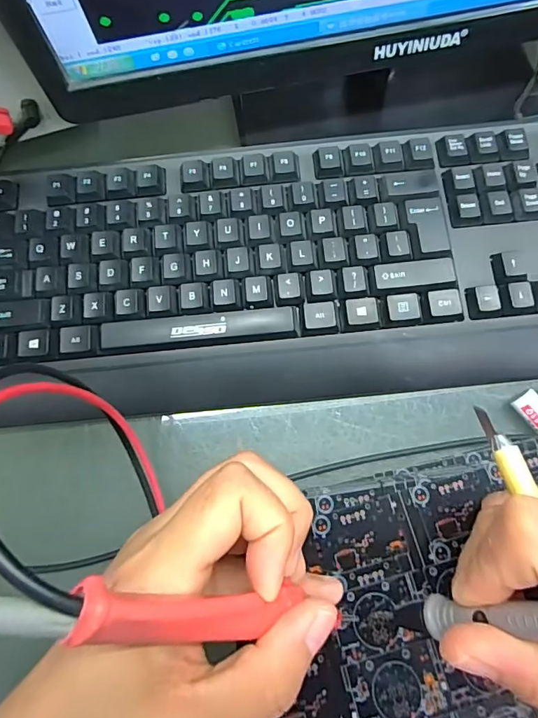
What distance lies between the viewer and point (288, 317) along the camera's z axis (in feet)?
0.86

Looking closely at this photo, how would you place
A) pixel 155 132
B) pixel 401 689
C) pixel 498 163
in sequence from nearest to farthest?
pixel 401 689 → pixel 498 163 → pixel 155 132

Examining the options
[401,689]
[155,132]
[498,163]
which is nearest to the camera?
[401,689]

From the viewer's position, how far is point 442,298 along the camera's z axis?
0.26 m

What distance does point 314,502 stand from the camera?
0.22 m

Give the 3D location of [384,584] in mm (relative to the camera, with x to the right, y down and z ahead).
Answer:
(51, 93, 211)

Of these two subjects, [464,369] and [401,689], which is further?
[464,369]

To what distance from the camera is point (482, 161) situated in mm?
263

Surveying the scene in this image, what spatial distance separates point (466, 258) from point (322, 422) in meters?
0.13

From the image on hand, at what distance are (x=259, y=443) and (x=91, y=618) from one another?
16.5cm

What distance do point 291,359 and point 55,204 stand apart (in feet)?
0.58

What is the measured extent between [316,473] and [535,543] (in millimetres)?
146

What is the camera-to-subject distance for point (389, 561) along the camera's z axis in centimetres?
21.3

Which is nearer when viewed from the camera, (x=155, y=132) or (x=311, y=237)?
(x=311, y=237)

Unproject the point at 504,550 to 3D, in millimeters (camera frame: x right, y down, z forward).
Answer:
(71, 55, 144)

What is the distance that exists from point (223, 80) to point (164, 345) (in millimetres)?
162

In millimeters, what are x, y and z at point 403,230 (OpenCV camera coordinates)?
(82, -80, 262)

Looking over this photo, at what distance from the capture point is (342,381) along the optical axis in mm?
271

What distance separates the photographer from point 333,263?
0.863 ft

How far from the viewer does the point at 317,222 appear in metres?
0.27

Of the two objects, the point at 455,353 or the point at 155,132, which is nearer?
the point at 455,353

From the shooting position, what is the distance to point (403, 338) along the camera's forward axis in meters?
0.27

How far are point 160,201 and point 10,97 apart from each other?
13.3 centimetres
